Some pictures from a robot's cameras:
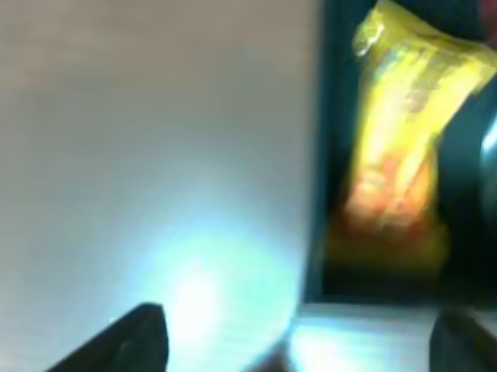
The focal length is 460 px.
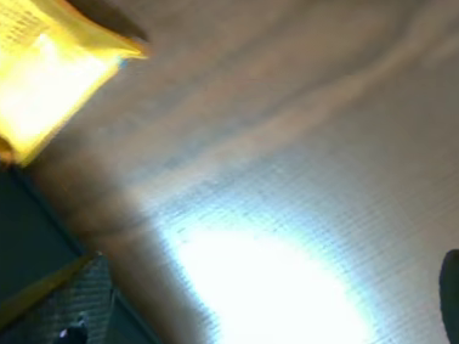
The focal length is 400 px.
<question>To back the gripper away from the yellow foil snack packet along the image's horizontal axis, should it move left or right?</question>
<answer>Right.</answer>
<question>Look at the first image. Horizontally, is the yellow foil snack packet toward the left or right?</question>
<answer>Right.</answer>
